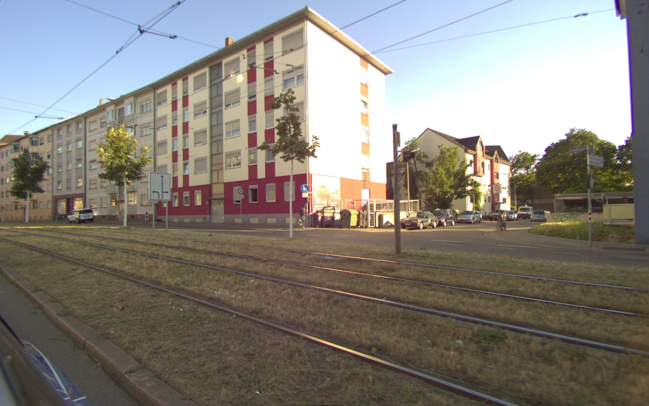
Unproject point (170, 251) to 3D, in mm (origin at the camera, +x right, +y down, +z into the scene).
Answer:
(-4333, 1390, 9781)

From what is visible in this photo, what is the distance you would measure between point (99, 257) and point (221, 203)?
76.9 ft

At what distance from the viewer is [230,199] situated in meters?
31.1

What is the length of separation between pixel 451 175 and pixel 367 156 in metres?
12.9

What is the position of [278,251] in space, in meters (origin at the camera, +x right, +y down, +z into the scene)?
(-1.17, 1.37, 9.54)

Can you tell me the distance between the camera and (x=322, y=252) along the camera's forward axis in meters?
9.29

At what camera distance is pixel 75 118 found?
2024 inches

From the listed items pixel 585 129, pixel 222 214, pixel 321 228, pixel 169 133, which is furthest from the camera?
pixel 585 129

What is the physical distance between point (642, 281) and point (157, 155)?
41718mm

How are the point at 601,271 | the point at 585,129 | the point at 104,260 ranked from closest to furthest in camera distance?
the point at 601,271, the point at 104,260, the point at 585,129

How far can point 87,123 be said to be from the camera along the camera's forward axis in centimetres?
5019

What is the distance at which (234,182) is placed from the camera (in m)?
30.8

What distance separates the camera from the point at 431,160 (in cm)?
5588

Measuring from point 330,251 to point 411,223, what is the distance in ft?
60.1

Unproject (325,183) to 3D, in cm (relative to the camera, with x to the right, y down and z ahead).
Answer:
(51, -140, 2711)

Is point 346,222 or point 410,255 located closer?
point 410,255

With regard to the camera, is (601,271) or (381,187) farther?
(381,187)

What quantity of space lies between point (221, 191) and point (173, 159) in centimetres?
890

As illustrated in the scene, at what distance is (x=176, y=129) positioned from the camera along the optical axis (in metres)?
36.8

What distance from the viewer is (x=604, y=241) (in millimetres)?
14093

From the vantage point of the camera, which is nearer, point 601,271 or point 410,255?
point 601,271

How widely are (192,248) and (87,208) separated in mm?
42098

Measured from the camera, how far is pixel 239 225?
93.3 ft
